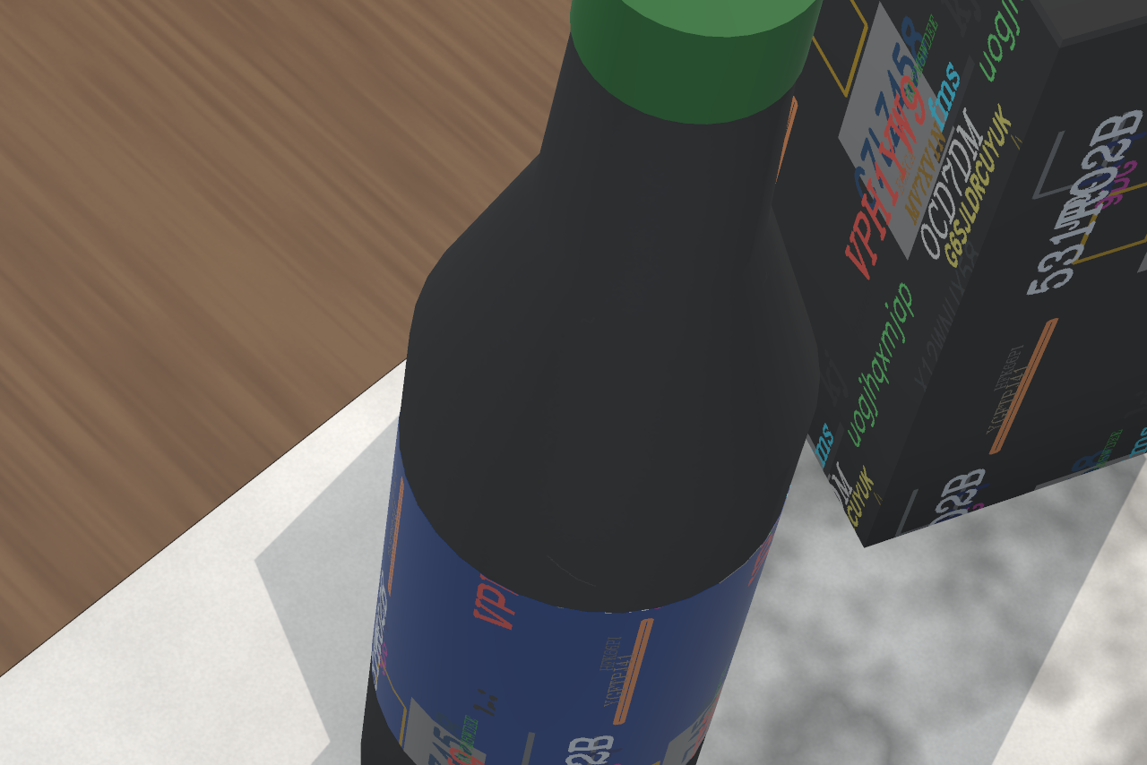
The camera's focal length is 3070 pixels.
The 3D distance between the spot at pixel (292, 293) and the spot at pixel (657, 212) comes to 23.0 cm.
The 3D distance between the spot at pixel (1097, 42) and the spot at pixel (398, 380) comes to 18.5 cm.
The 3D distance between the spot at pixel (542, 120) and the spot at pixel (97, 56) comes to 9.3 cm.
